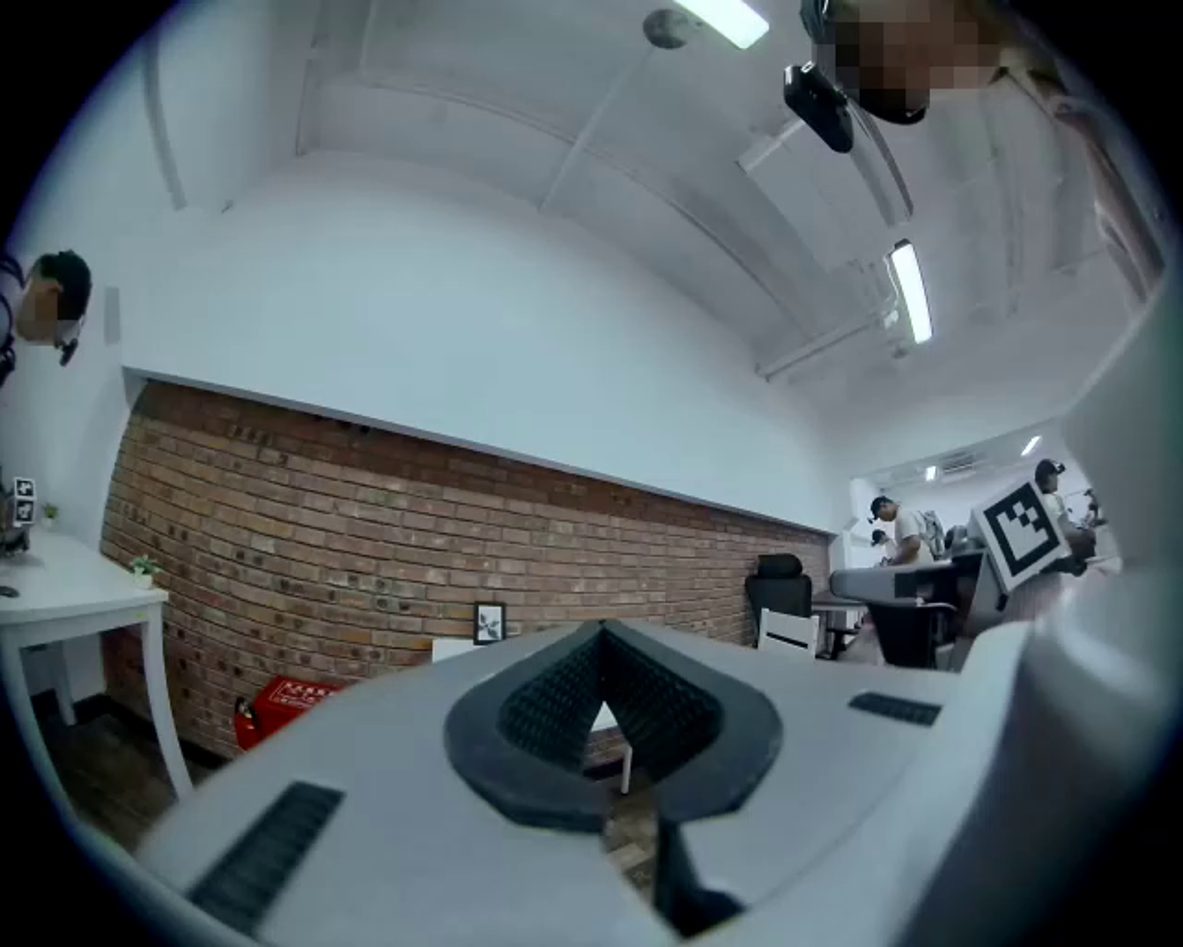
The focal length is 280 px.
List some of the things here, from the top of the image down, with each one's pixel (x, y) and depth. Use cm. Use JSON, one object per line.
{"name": "black office chair", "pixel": [780, 583], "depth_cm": 161.0}
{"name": "black picture frame", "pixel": [481, 618], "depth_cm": 86.3}
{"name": "white chair", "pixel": [795, 637], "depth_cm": 95.0}
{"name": "white chair", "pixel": [442, 648], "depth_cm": 72.4}

